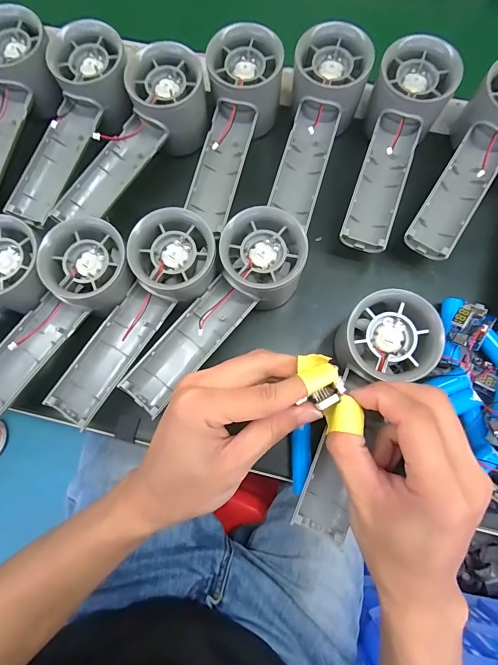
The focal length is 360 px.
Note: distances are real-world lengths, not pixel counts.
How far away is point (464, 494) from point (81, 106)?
365 mm

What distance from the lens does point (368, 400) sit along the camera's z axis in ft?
0.663

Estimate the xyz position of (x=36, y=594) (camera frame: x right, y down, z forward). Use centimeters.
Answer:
(-14.0, 17.3, 24.0)

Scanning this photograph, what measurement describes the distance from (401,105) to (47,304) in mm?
300

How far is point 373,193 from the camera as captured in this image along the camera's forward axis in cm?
28.5

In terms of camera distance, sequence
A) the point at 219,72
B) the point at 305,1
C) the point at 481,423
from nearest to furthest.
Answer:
the point at 481,423, the point at 219,72, the point at 305,1

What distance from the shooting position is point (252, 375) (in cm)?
22.1

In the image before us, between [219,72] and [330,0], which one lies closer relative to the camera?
[219,72]

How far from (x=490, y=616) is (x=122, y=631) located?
545 mm

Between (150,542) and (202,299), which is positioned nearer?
(202,299)

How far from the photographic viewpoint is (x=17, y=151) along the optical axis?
296mm

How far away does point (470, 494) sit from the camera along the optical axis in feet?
0.568

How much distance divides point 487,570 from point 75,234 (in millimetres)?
950

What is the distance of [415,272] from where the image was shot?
0.293 meters

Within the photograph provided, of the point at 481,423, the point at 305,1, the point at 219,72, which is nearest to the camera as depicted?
the point at 481,423

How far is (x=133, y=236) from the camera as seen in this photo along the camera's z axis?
0.243 metres

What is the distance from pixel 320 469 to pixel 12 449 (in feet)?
3.284

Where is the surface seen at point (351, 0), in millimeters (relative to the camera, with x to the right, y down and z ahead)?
(420, -1351, 1484)

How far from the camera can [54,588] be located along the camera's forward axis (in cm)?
24.1

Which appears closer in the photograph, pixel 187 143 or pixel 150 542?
pixel 187 143

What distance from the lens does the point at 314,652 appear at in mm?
379

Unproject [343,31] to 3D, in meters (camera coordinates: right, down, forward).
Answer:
(0.068, -0.218, 0.264)

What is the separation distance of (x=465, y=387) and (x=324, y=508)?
0.123m
